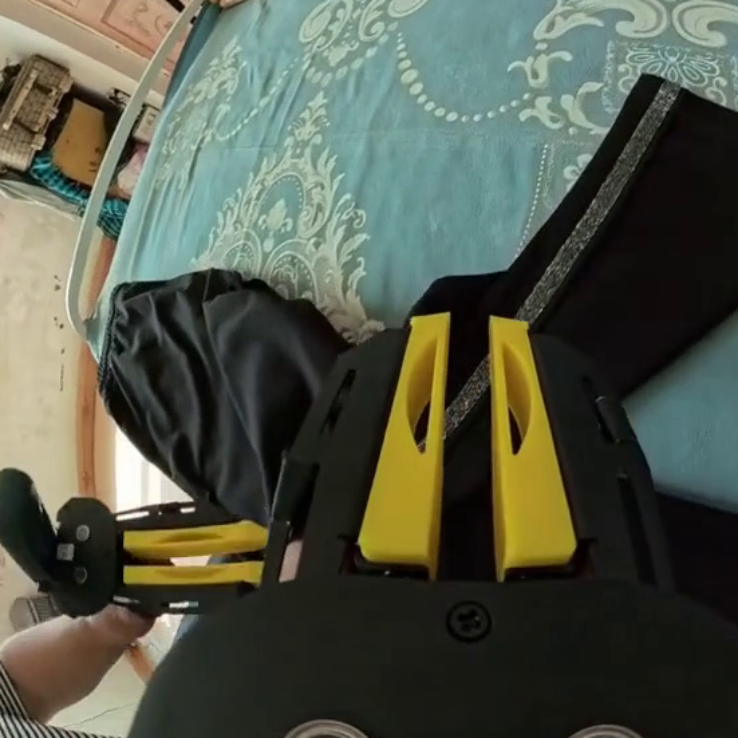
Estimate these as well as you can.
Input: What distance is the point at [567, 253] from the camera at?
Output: approx. 20.9 cm
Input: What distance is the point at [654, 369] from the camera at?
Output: approx. 18.4 cm
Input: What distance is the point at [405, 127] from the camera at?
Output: approx. 31.6 cm
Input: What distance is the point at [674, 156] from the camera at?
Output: approx. 16.6 cm
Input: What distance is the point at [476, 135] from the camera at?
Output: approx. 27.1 cm
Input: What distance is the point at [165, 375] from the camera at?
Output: approx. 48.1 cm
